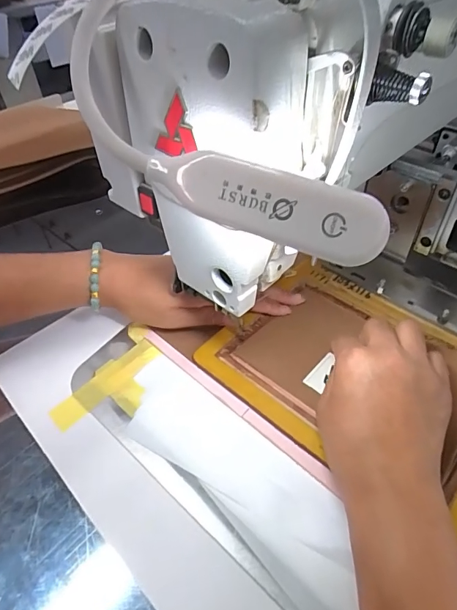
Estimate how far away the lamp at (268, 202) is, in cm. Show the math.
Edges: (147, 168), (388, 239)
Real span ≈ 10.7 cm
Span in pixels = √((388 - 147)² + (239 - 168)²) = 251 px
Focal length ≈ 410 px
Distance = focal length × real span / span in pixels = 410 × 10.7 / 251 = 17.5 cm
